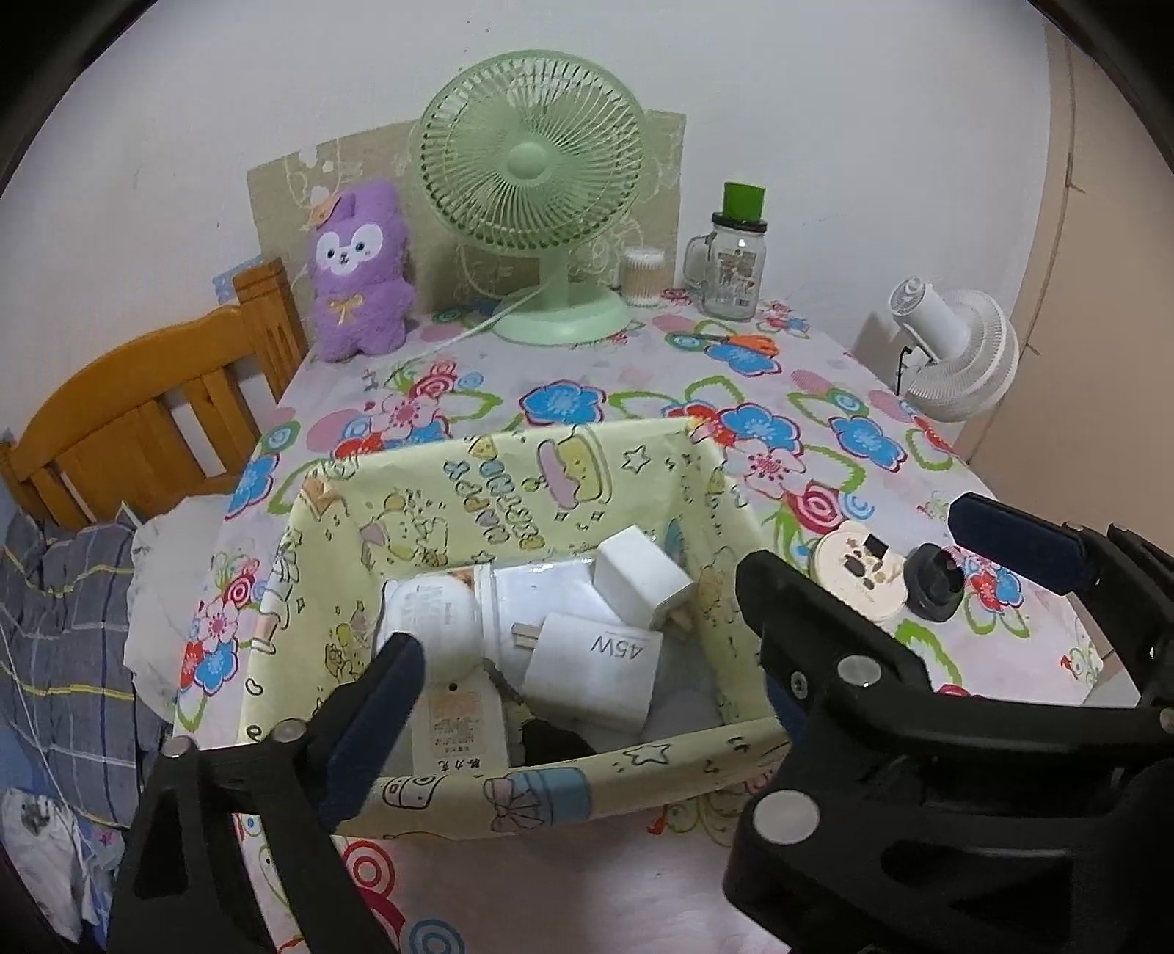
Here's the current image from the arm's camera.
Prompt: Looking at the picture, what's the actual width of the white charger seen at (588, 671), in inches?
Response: 2 in.

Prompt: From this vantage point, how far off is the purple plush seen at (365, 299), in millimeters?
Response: 430 mm.

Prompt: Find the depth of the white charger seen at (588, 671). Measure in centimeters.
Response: 19 cm.

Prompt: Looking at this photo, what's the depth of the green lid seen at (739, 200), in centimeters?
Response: 43 cm.

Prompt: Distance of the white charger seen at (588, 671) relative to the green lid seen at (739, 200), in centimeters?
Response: 54 cm.

